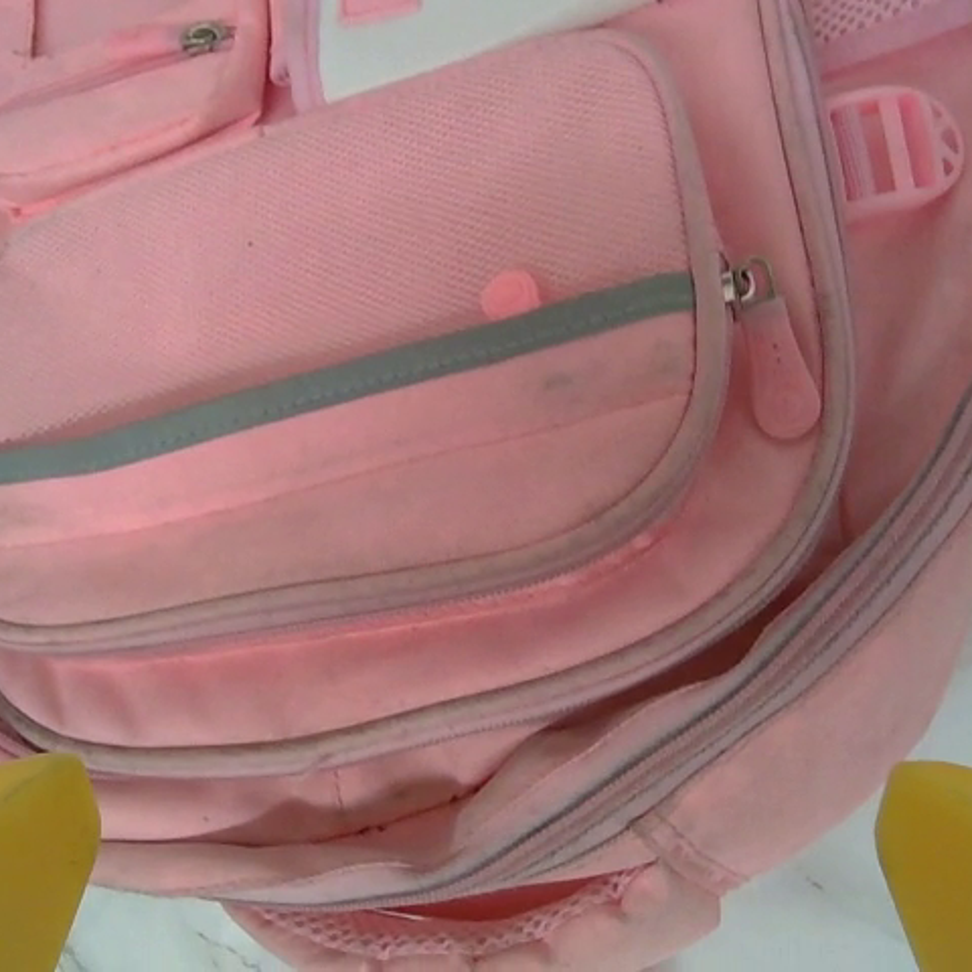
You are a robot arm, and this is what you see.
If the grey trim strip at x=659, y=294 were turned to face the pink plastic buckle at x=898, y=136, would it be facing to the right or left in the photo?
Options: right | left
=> right
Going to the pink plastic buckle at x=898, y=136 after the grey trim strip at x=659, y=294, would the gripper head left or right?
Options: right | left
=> right
